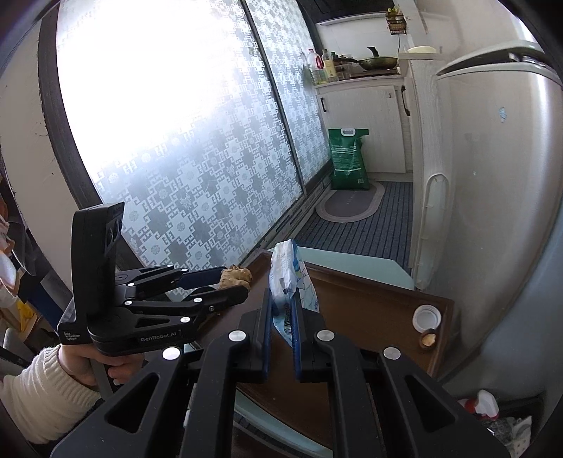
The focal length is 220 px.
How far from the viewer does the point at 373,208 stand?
3.730 ft

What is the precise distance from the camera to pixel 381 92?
38.38 inches

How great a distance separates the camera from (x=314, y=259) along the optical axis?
1.067 feet

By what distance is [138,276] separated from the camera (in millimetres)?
187

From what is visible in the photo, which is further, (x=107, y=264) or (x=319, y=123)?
(x=319, y=123)

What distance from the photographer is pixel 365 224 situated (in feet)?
3.403

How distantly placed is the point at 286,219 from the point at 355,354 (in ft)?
3.325

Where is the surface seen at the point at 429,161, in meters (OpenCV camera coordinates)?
(0.367, -0.187, 0.416)

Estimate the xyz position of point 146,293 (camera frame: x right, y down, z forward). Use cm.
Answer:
(-13.4, 5.6, 18.1)

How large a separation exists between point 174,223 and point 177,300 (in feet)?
0.799

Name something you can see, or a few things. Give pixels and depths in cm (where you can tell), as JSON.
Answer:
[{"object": "white bottle cap", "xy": [427, 315], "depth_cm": 17.3}, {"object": "small brown nutshell", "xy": [428, 338], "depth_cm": 15.4}, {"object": "fridge", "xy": [500, 197]}, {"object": "tray", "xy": [369, 310], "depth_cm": 21.3}]

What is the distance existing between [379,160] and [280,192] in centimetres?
77.0

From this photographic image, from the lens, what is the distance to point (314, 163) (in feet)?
4.515

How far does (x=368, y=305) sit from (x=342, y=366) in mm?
178

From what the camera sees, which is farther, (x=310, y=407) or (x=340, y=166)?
(x=340, y=166)

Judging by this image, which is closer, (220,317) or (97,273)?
(97,273)

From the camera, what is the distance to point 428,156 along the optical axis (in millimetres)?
412

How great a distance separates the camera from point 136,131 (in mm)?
438
